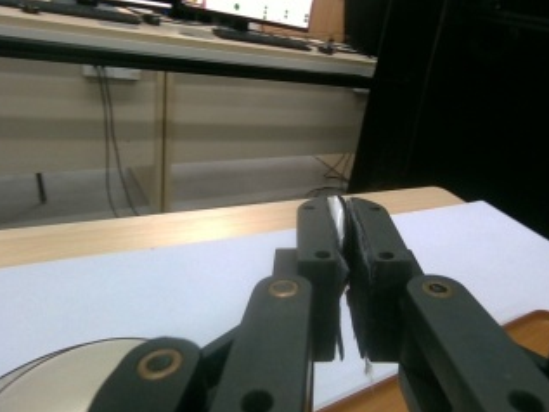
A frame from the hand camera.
| the plate or the surface at (239, 109) in front | The plate |
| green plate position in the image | Green plate not visible |
| farther from camera (the surface at (52, 236) vs the surface at (364, 49)) | The surface at (364, 49) |
